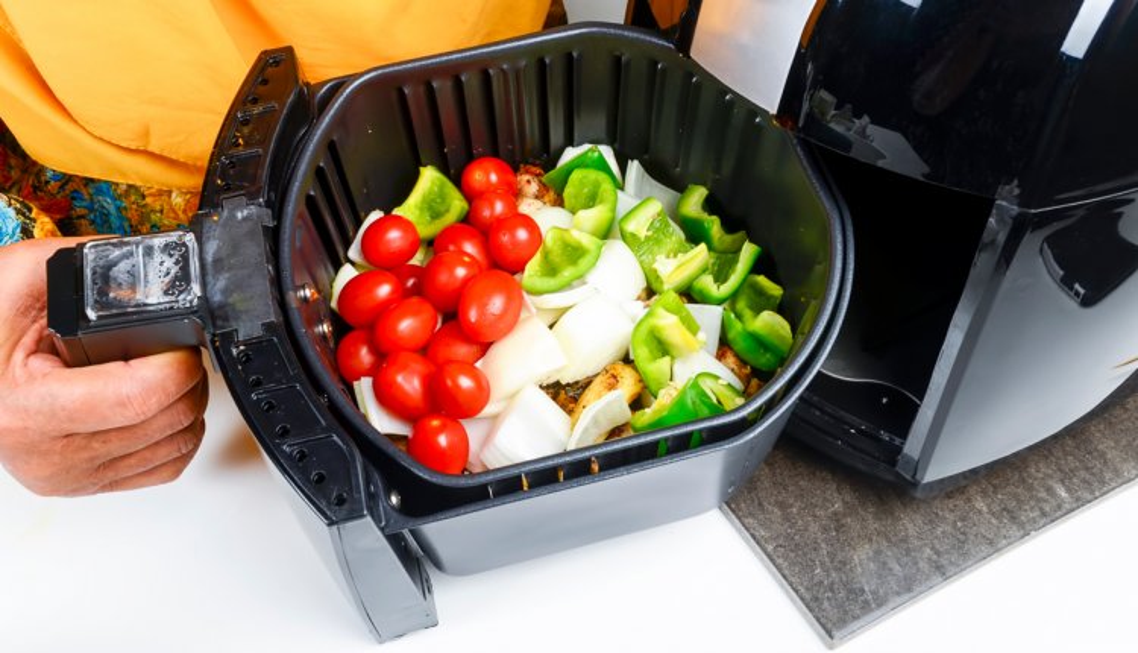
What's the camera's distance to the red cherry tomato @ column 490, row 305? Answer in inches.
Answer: Close to 22.8 inches.
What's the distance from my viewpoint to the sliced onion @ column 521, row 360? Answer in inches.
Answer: The sliced onion @ column 521, row 360 sits about 22.9 inches away.
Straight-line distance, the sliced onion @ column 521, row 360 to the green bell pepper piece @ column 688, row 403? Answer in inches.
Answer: About 3.0 inches.
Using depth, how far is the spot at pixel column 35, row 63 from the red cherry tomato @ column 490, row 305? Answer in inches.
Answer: 8.7 inches
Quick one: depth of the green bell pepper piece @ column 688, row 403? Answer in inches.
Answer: I'd estimate 21.5 inches.
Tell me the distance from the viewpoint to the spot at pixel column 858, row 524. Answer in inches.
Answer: About 23.8 inches.
